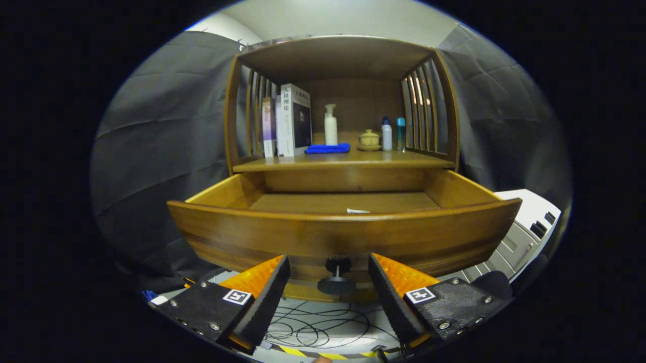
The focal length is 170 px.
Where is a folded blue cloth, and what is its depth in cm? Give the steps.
Position in the image: (328, 148)
Edge pixels: (305, 150), (350, 147)
Span in the image = sqrt((350 - 305)^2 + (150 - 147)^2) = 45 px
True span ≈ 14.6 cm
Distance from the camera = focal length * true span / span in the image = 170 * 14.6 / 45 = 55.2 cm
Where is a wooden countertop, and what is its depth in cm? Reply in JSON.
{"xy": [348, 160], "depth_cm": 36.3}
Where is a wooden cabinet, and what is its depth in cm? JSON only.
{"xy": [343, 101], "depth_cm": 58.5}
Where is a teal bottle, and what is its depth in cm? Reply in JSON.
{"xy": [400, 133], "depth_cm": 53.0}
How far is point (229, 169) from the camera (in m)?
0.346
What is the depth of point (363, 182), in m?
0.453
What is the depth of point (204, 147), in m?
0.751
